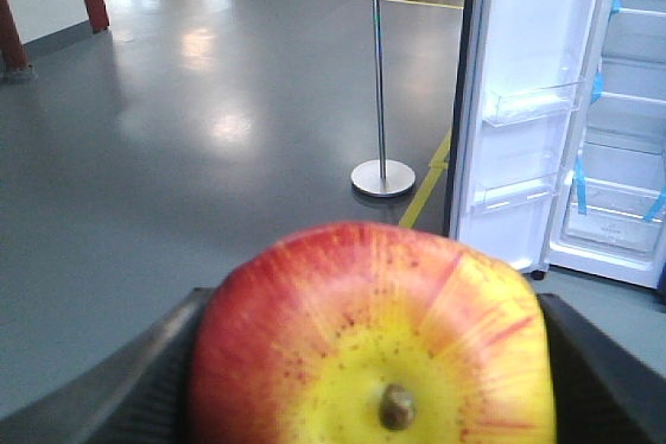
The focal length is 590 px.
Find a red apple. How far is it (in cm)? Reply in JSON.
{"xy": [374, 366], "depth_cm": 9.5}
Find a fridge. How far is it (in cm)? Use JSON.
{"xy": [653, 122], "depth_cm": 208.2}
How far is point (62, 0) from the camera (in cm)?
366.2
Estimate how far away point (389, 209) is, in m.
2.327
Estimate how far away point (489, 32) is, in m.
1.357
